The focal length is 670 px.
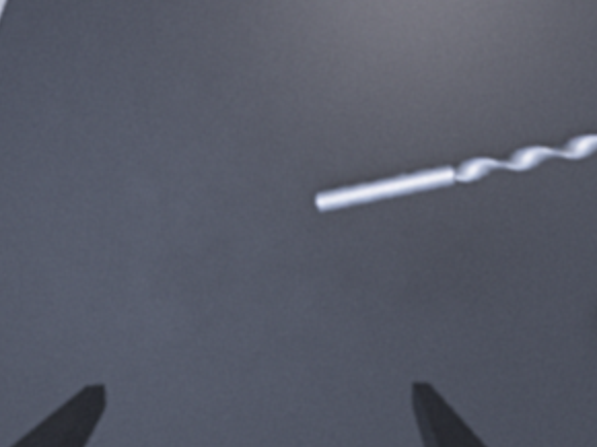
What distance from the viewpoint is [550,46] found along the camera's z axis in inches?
5.78

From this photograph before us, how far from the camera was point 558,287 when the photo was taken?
160 millimetres

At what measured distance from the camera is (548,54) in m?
0.15

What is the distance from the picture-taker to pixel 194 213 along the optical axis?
0.518 ft

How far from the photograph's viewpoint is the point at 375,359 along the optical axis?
0.17 metres

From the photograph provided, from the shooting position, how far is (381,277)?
0.526ft

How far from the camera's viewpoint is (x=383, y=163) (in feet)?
0.51

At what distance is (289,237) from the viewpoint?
0.521 feet

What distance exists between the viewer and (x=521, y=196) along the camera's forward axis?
0.15 metres
